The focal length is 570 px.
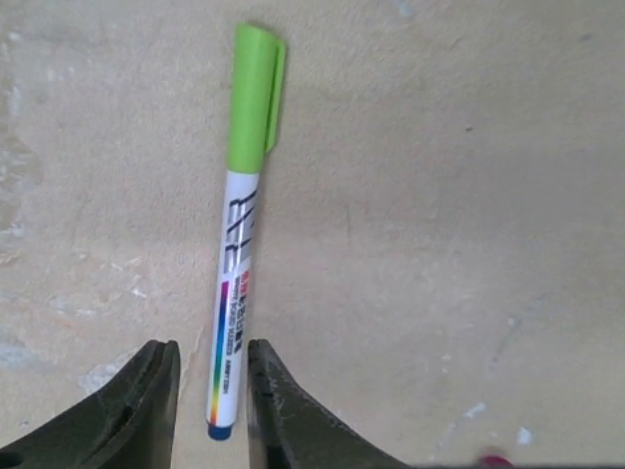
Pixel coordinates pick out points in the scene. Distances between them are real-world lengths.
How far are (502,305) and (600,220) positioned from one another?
0.130 ft

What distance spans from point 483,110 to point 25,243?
0.15m

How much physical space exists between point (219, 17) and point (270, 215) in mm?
62

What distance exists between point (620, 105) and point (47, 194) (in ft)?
0.59

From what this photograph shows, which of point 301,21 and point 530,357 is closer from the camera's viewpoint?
point 301,21

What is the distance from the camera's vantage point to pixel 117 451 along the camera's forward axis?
0.07 metres

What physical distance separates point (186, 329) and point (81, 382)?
48 mm

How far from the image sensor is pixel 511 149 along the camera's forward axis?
18.3cm

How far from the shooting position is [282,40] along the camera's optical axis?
0.556 ft

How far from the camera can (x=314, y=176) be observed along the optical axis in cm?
18.3

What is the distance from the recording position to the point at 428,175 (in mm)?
184

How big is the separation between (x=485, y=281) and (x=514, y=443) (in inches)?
2.64

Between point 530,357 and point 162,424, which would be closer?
point 162,424

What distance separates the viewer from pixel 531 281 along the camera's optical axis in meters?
0.20

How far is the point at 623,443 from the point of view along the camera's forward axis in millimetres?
218

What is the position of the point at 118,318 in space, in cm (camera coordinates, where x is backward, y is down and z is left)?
(-19.6, 3.0, 7.0)

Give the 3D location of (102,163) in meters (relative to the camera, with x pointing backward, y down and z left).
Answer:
(-0.178, -0.023, 0.068)

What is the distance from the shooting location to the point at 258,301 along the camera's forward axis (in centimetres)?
19.5

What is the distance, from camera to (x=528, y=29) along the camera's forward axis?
0.17 metres

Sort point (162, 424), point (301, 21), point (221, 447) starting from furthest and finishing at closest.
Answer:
point (221, 447) → point (301, 21) → point (162, 424)

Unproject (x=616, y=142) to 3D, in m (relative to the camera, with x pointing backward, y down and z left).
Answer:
(-0.184, -0.027, -0.090)

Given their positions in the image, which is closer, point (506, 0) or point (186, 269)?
point (506, 0)

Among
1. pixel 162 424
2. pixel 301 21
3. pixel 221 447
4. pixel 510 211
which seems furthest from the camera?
pixel 221 447
